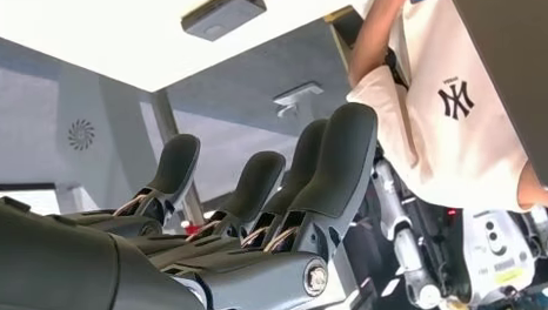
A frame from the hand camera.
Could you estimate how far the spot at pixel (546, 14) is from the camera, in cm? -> Approx. 31.4 cm
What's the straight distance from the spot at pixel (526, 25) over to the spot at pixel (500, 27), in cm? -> Approx. 1.5 cm
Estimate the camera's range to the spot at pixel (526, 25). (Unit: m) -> Approx. 0.317 m
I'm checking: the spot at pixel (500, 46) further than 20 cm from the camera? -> Yes
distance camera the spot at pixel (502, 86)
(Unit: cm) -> Approx. 31.1 cm
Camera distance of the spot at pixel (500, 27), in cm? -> Approx. 32.2 cm
